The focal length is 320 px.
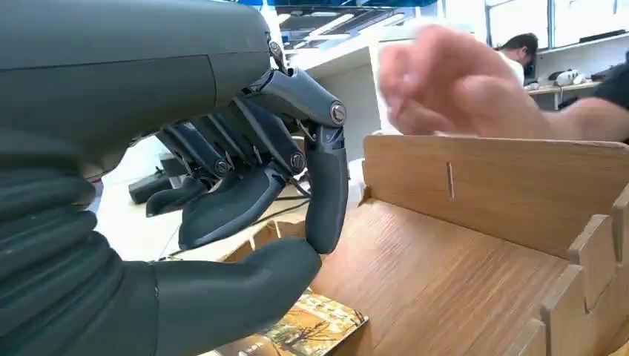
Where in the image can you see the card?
(311, 331)

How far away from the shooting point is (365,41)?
39.5 cm
